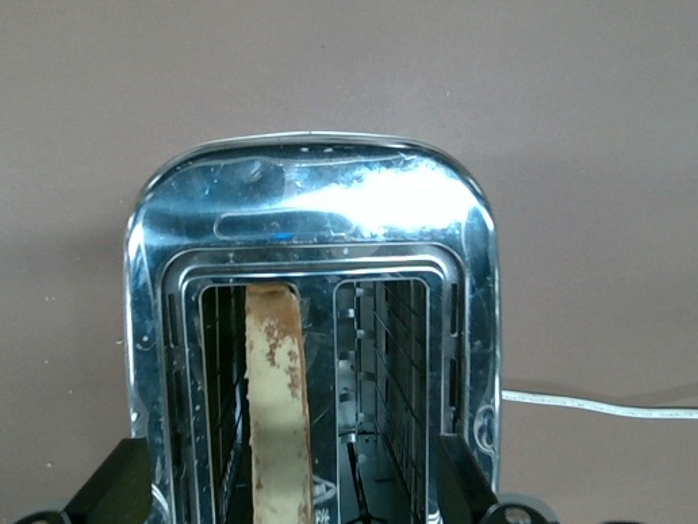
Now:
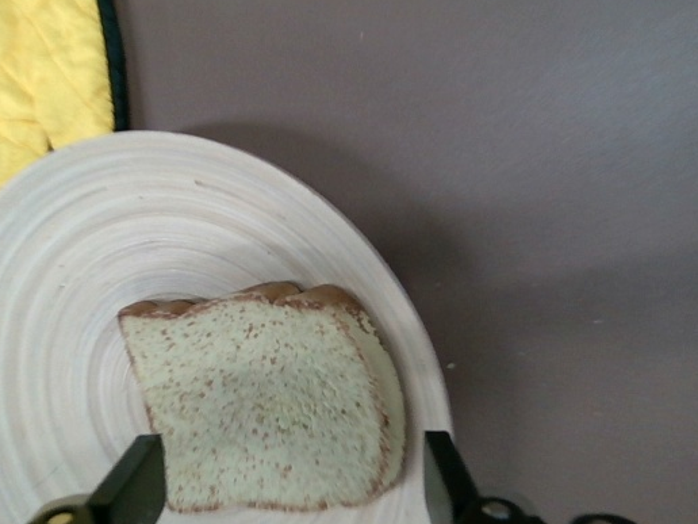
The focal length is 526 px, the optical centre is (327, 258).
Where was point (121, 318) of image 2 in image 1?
out of view
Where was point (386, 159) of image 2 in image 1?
out of view
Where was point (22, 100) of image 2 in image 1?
out of view
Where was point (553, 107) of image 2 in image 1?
out of view
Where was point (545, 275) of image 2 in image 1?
out of view
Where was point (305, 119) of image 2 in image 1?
out of view
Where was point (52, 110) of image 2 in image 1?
out of view
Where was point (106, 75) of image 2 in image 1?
out of view
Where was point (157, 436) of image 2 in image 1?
on the gripper
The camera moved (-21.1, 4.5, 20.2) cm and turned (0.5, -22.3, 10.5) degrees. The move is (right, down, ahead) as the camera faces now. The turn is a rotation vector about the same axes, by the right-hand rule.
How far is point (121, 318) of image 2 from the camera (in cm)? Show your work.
Same point in image 1: out of view, so can't triangulate
Estimated depth ≈ 27.1 cm
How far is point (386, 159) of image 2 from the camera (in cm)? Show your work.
Same point in image 1: out of view, so can't triangulate
Estimated depth ≈ 25.4 cm
